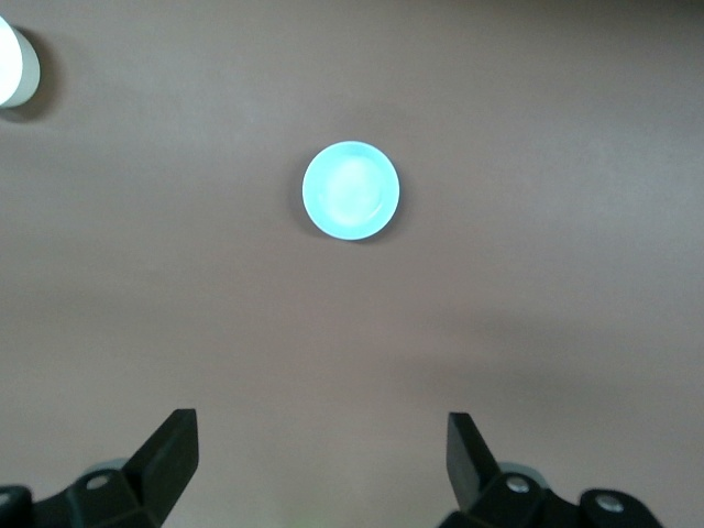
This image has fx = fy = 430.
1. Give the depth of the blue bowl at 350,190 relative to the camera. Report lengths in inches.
Roughly 22.3 inches.
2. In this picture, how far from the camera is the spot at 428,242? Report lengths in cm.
Roughly 57.9 centimetres.
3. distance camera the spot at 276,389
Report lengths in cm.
Roughly 61.6 centimetres.
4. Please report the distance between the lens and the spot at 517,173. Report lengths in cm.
Roughly 56.2 centimetres.
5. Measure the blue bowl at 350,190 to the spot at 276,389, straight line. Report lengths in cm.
Roughly 30.3 centimetres.
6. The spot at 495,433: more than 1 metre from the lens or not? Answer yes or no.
No.
